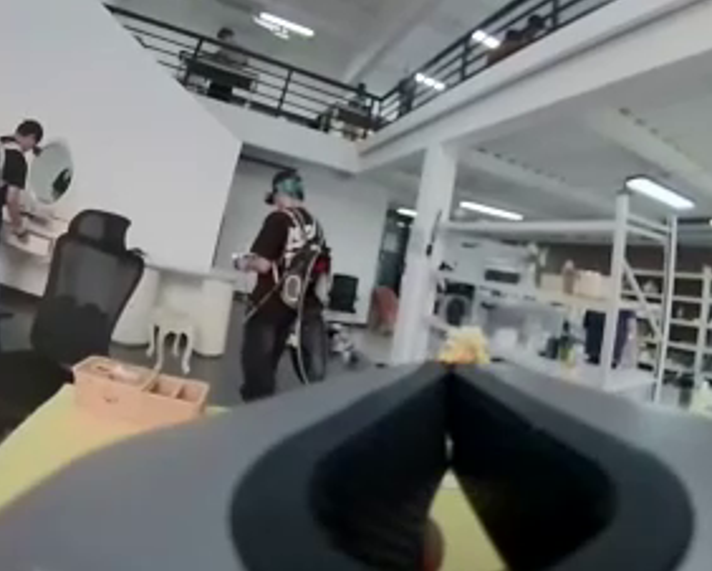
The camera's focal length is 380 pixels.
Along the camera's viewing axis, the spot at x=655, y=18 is 1.25m out.
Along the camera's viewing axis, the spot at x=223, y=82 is 5.08m out.
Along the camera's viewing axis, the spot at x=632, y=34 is 1.40m out.
